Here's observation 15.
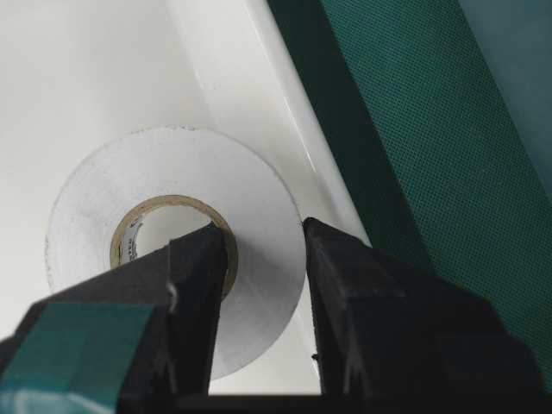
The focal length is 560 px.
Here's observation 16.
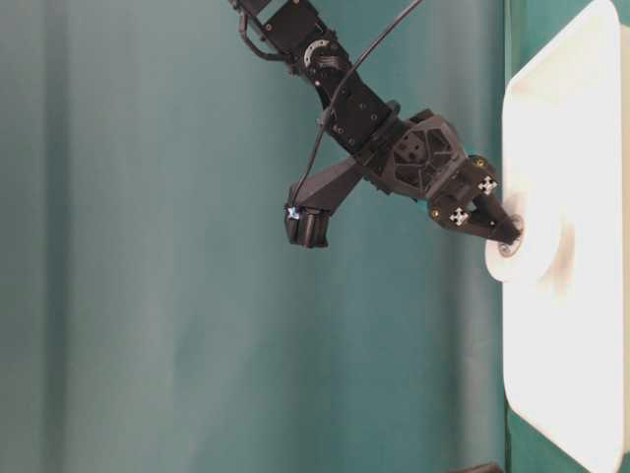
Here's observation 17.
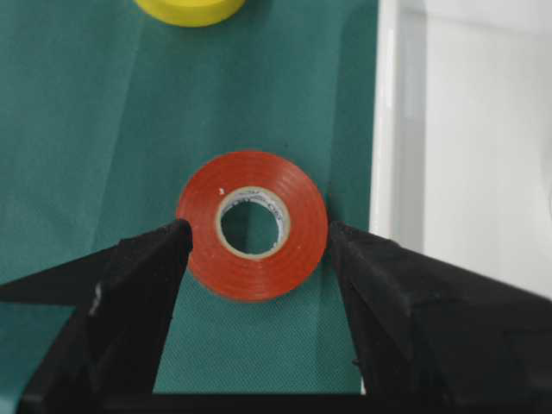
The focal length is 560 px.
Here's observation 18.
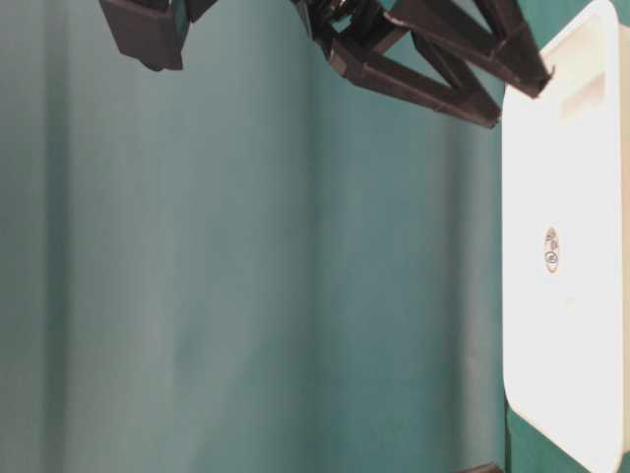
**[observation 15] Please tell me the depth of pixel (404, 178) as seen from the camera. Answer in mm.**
232

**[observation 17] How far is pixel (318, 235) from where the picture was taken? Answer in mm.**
276

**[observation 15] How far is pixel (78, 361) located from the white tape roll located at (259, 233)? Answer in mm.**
74

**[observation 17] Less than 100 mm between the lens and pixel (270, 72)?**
No

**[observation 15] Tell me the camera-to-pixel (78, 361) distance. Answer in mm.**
78

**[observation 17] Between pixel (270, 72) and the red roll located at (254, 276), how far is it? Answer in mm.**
122

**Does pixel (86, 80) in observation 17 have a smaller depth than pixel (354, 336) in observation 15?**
No

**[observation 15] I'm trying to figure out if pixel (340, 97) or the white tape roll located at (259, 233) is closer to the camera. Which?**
white tape roll located at (259, 233)

